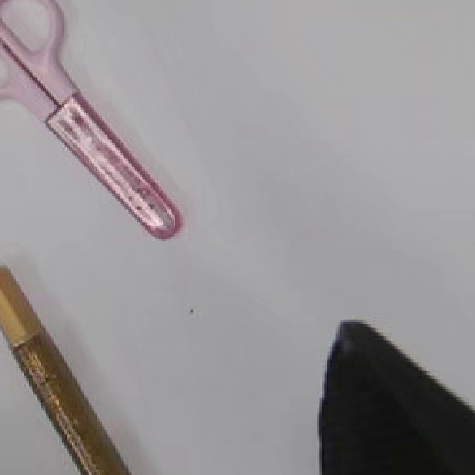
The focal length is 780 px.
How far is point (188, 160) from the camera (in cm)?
31.3
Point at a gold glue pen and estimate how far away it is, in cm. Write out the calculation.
Pixel: (75, 412)
Edge pixels: (54, 426), (91, 405)
Apparent span = sqrt((91 - 54)^2 + (426 - 405)^2) = 43 px
Physical span ≈ 1.7 cm
Depth = focal length * physical span / apparent span = 780 * 1.7 / 43 = 30.8 cm
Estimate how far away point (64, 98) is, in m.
0.316
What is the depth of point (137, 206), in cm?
31.0
